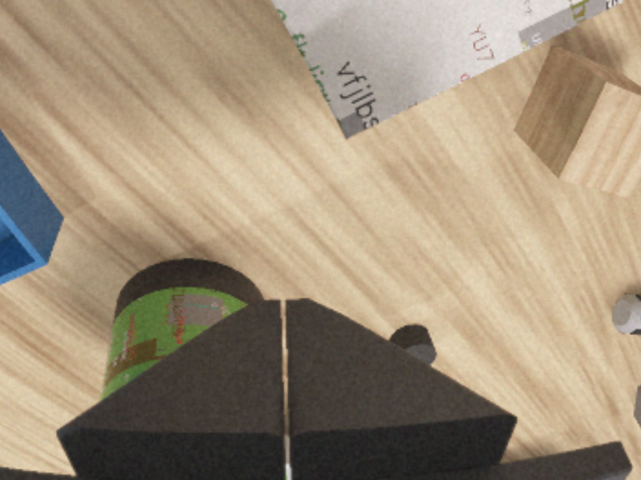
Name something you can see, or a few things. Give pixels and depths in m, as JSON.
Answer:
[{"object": "block", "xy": [590, 122], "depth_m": 0.150}, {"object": "cap", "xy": [416, 342], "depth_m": 0.223}]

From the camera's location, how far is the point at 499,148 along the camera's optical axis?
0.616 feet

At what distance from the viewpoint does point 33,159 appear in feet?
0.538

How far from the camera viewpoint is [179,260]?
0.194 meters

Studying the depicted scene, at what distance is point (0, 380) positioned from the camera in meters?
0.222

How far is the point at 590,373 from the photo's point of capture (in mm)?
281

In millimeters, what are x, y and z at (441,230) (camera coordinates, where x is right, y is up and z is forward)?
(43, 3, 205)

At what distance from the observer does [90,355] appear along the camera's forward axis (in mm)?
218

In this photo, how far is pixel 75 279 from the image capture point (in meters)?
0.194

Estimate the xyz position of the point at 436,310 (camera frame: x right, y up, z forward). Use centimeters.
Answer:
(4.6, -2.8, 22.9)

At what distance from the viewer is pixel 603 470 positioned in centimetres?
7.3
